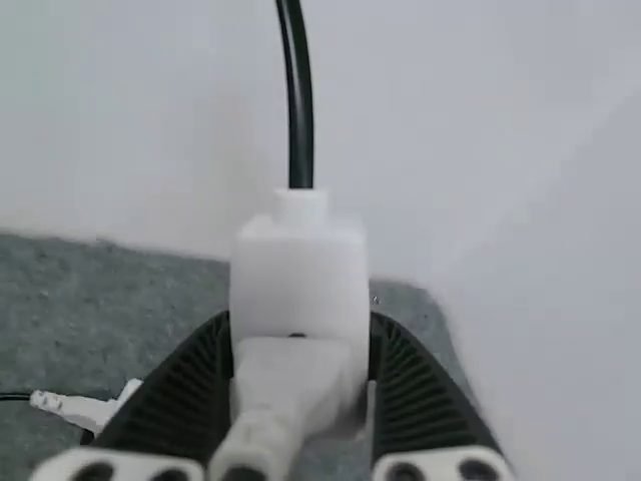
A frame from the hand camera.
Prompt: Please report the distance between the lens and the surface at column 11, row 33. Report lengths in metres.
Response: 0.207m

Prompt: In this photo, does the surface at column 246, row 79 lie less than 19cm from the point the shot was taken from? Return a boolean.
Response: false

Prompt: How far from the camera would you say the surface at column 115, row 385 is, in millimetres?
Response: 272mm

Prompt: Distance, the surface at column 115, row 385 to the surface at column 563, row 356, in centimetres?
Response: 34.9cm

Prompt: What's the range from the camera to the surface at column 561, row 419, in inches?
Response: 15.5in

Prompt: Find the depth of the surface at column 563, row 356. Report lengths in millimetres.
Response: 390mm

